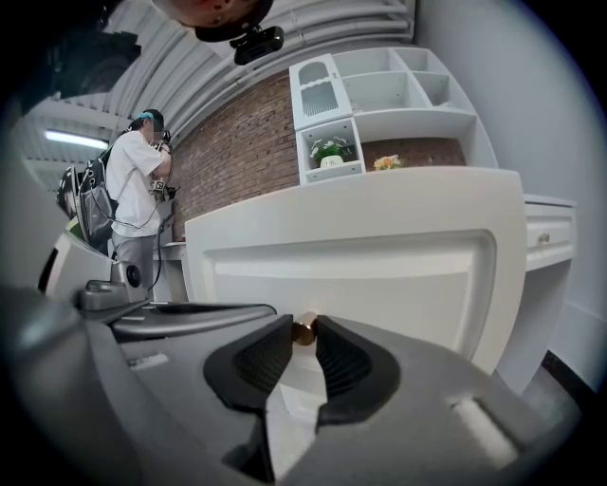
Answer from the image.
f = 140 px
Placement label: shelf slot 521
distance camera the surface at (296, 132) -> ~62.7 cm.
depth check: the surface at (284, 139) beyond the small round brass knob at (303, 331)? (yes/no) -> Yes.
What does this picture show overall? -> A wide-angle view from a gripper holding a small knob on a white furniture panel, with white shelves, a brick-patterned wall and a person wearing a backpack in the background.
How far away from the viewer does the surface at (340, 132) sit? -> ~62.1 cm.
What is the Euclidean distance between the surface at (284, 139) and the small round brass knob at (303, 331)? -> ~127.6 cm.
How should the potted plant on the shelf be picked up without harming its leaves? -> Gently, by its pot
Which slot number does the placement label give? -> Slot 521
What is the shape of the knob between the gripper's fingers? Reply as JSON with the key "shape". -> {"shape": "round"}
